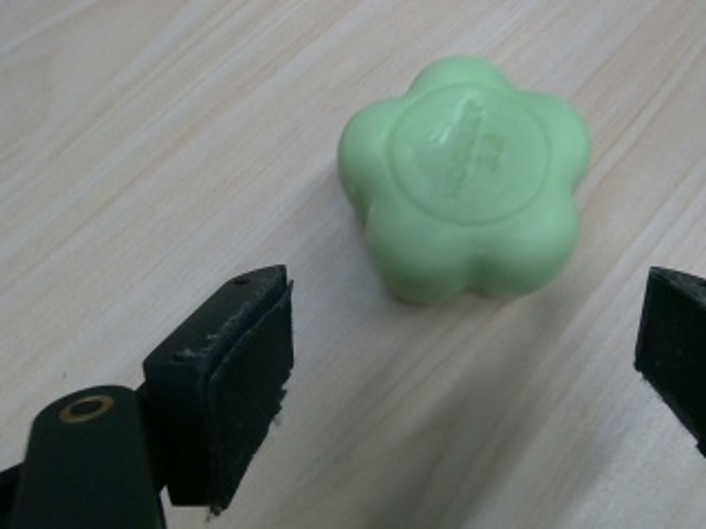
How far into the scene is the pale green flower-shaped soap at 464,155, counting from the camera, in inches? It's about 4.4 in away.
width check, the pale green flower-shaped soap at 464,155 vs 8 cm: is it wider No
